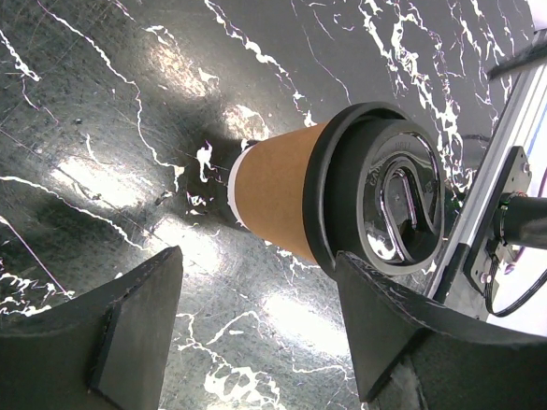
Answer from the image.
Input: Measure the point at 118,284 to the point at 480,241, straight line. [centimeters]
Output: 45.0
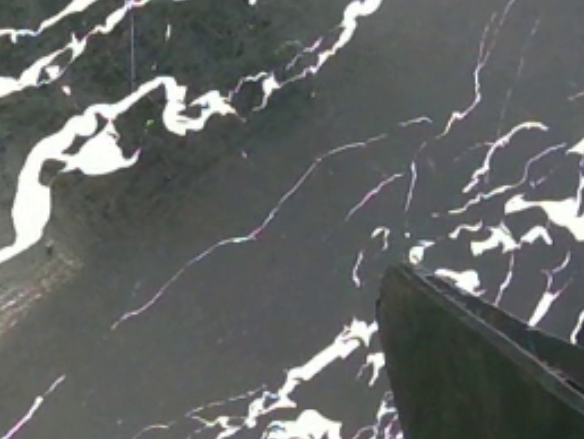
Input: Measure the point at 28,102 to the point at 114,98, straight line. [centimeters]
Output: 2.7
